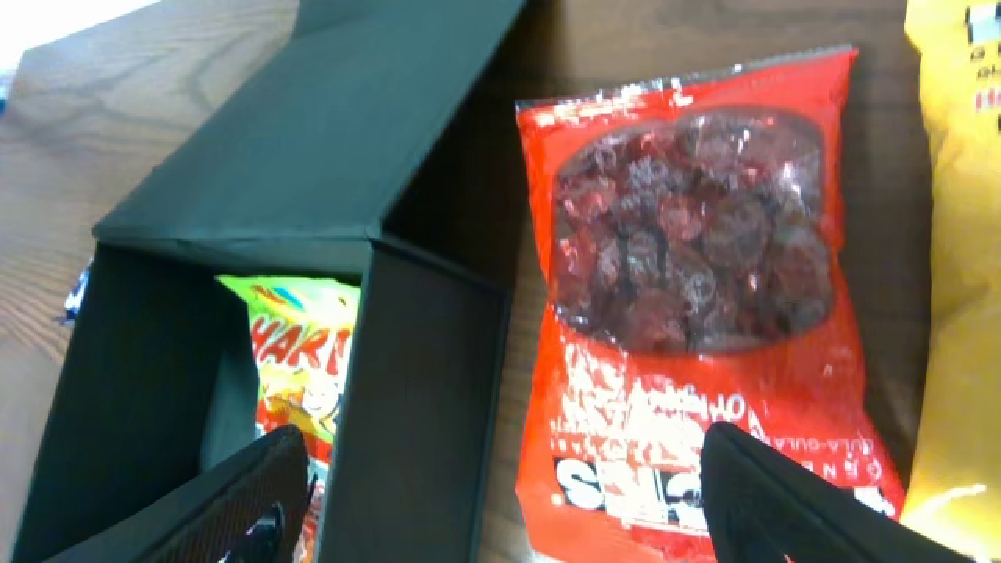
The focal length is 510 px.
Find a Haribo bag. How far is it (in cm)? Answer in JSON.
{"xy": [699, 333], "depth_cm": 14.6}
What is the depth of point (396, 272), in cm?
16.3
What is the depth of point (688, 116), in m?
0.16
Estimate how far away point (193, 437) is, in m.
0.30
